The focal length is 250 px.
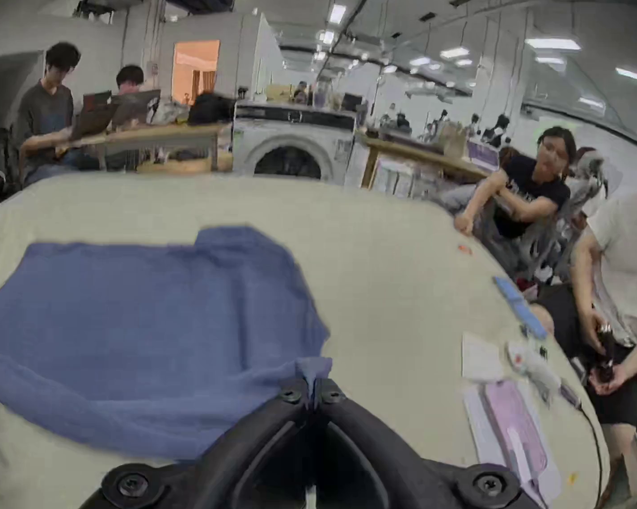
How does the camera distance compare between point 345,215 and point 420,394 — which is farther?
point 345,215

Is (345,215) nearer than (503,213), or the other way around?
(345,215)

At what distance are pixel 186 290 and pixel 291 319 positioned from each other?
16.9 cm

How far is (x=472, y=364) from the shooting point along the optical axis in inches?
12.69

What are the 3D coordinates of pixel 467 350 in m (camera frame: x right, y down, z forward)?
(0.243, 0.151, 0.347)

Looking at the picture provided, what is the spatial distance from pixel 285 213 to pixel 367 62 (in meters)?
7.79

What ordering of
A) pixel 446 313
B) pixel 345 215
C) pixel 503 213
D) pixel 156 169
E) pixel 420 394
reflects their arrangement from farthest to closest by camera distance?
1. pixel 156 169
2. pixel 503 213
3. pixel 345 215
4. pixel 446 313
5. pixel 420 394

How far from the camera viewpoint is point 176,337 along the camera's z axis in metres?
0.28

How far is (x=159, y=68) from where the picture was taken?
4064mm

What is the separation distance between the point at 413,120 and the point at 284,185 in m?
7.82

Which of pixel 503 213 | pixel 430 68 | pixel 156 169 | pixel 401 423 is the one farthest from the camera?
pixel 430 68

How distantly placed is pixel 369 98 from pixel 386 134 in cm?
688.8

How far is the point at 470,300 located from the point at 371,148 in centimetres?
97.4

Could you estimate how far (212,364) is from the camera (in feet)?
0.87

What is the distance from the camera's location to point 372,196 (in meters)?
0.94

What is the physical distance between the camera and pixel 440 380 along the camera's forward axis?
0.29 meters

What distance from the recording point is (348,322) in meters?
0.37

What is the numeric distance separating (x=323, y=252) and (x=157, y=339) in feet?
1.15

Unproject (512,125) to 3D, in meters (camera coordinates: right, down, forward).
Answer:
(4.362, -2.962, 4.165)

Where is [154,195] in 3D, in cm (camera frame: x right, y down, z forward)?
(-50.9, -19.2, 67.6)

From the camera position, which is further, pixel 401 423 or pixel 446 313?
pixel 446 313

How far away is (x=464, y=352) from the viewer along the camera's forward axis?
34.1cm

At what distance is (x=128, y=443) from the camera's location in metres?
0.14
